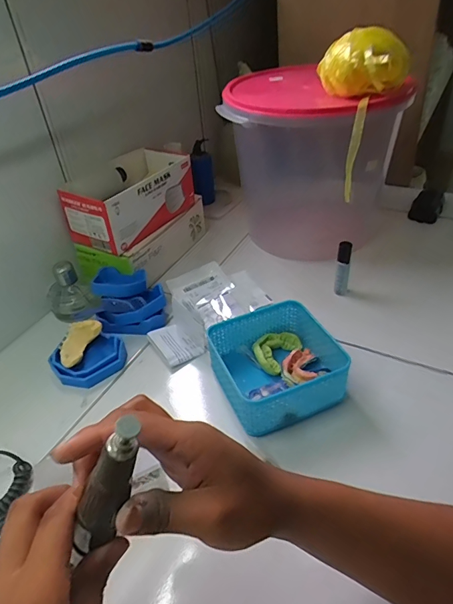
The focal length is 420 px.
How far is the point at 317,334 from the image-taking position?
51.1cm

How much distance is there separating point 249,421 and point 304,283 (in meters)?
0.30

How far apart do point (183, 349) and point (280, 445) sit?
182 mm

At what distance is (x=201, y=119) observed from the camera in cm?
90.4

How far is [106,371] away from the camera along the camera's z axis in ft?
1.76

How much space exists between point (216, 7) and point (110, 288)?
0.61 m

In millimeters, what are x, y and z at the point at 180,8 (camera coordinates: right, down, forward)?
(-86, -545, 775)

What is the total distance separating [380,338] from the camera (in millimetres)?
661

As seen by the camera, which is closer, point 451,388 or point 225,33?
point 451,388

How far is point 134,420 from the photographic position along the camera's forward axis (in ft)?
0.63

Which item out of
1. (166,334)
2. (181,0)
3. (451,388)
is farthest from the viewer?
(181,0)

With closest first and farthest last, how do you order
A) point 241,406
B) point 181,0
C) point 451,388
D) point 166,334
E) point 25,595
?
1. point 25,595
2. point 241,406
3. point 451,388
4. point 166,334
5. point 181,0

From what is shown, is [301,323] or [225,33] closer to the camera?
[301,323]

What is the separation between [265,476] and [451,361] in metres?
0.47

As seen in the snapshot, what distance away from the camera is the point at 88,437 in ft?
0.76

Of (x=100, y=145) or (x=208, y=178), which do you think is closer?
(x=100, y=145)

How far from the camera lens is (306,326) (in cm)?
53.0

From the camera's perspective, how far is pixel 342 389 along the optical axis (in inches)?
18.33

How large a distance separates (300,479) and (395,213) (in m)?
0.66

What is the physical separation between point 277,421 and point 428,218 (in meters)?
0.56

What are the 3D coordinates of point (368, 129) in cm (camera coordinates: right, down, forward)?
(21.3, -26.0, 63.0)

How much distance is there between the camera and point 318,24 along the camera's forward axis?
86.7cm

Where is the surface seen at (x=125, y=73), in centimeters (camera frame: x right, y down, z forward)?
(-18.5, -41.9, 76.4)
